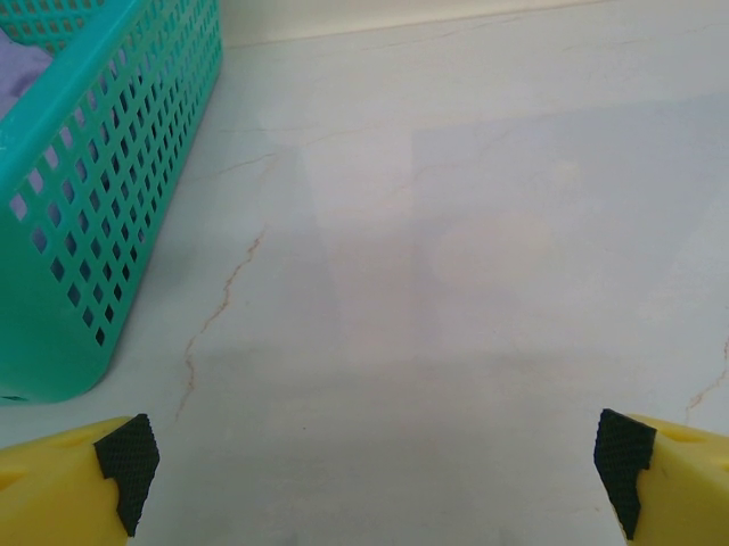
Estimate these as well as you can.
1. Any teal basket in view? Return JSON.
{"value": true}
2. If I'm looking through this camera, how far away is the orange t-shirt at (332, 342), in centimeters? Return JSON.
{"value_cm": null}
3. Nearer to camera: the spot at (90, 382), or the spot at (183, 176)? Return JSON.
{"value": "spot at (90, 382)"}
4. What distance separates the spot at (526, 290) from the camera, in centimeters? Return JSON.
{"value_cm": 19.0}
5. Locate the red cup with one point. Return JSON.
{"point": null}
